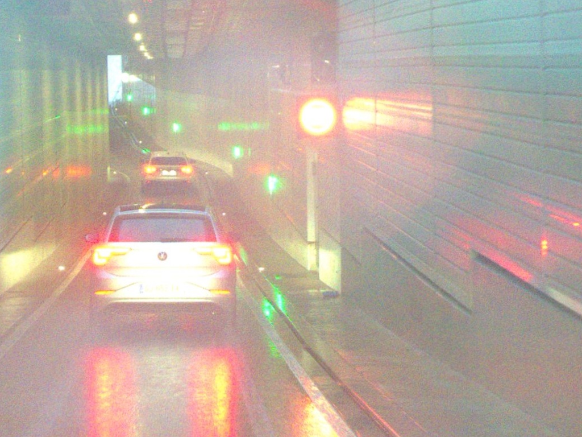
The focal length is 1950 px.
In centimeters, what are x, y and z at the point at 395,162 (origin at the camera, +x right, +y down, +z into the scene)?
(119, -64, 2240)

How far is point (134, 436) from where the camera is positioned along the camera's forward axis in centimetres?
2112

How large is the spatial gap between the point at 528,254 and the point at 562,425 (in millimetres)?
1522

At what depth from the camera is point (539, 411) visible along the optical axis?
45.3ft

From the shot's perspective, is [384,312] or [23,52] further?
[23,52]

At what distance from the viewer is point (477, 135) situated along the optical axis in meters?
15.9

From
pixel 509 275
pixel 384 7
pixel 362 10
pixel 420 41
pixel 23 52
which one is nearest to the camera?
pixel 509 275

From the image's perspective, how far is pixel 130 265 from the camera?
21.2 metres

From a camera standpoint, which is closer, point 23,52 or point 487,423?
point 487,423

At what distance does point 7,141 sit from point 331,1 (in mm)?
7340

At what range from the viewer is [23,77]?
2946cm

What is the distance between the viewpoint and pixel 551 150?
41.6 feet

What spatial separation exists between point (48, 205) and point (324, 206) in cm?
487

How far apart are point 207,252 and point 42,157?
1217cm

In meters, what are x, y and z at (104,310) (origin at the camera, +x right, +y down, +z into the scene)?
(-2.03, 0.99, 21.18)

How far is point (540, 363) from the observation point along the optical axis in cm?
1352

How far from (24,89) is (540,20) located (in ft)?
56.9

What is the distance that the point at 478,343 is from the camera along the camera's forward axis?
16503 millimetres

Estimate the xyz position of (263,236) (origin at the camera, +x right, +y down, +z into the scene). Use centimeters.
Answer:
(-30, 20, 2124)

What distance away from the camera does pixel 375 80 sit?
24728 millimetres

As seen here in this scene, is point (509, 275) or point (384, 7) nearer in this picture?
point (509, 275)

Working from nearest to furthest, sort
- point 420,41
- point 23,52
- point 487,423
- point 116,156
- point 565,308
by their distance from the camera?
point 565,308, point 487,423, point 420,41, point 116,156, point 23,52

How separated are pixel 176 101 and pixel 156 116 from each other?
28 cm
